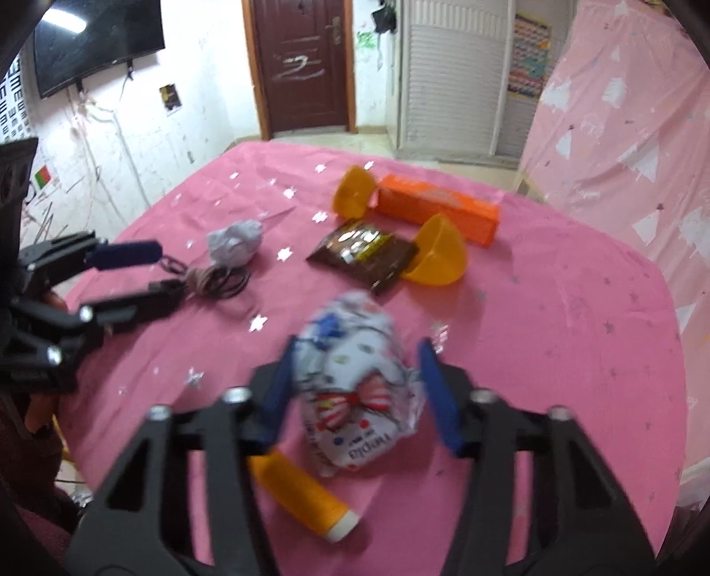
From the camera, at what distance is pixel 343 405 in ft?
0.301

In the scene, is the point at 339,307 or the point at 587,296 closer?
the point at 339,307

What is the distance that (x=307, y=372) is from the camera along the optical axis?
0.097 m

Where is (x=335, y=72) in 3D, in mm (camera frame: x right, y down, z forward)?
(-210, -1771, 1844)

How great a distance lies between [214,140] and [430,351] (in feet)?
8.110

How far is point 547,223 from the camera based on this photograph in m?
0.205

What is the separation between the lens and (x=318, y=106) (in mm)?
2089

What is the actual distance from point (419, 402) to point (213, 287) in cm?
13.4

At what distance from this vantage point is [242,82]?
178.9 centimetres

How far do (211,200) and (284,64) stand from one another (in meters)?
2.397

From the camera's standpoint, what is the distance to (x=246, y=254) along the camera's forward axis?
169 millimetres

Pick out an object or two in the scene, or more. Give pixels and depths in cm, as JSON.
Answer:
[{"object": "crinkled white foil wrapper", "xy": [360, 390], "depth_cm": 9.4}, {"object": "brown snack packet", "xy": [363, 254], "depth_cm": 16.2}, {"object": "yellow tube", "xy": [305, 497], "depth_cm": 7.8}, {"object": "orange box", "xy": [438, 207], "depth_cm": 18.2}]

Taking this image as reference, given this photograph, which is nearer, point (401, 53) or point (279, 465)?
point (279, 465)

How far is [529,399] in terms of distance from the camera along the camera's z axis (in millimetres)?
113

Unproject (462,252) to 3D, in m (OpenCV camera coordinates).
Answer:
(0.059, -0.015, 0.150)

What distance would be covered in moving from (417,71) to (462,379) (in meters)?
1.896

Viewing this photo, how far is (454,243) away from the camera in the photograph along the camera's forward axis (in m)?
0.146

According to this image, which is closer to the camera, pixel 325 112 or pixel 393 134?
pixel 393 134
